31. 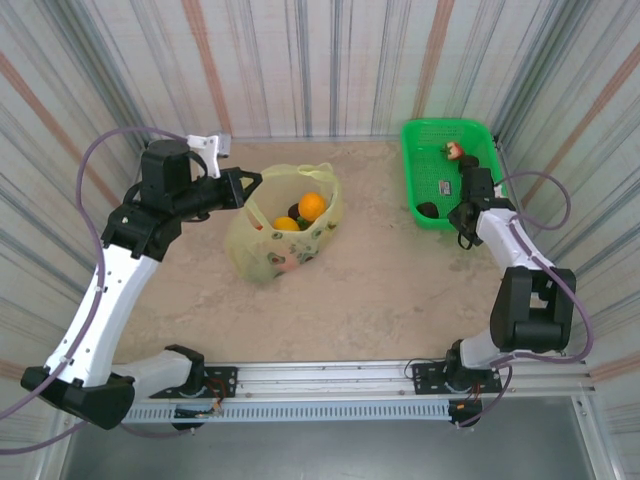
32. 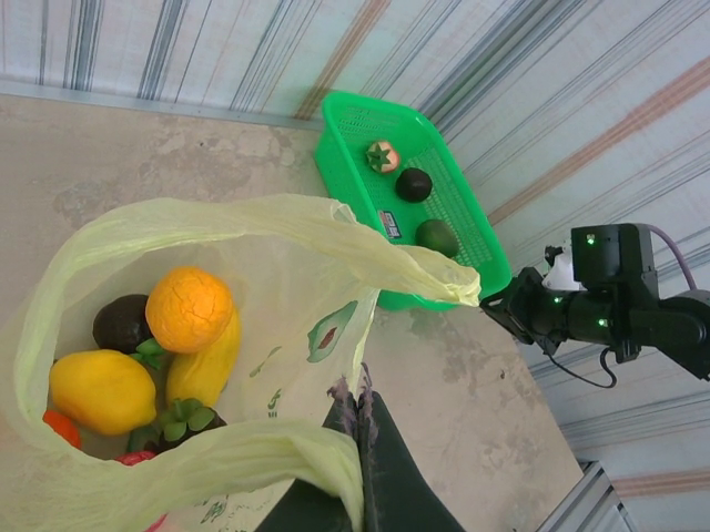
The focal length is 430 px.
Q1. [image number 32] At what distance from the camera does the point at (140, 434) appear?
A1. Approx. 36.3 centimetres

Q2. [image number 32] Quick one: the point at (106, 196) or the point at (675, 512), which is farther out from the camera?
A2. The point at (675, 512)

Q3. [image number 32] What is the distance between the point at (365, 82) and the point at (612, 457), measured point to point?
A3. Approx. 78.5 centimetres

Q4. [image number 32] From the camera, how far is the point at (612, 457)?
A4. Approx. 74.2 centimetres

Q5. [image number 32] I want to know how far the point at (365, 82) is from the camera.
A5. Approx. 76.4 centimetres

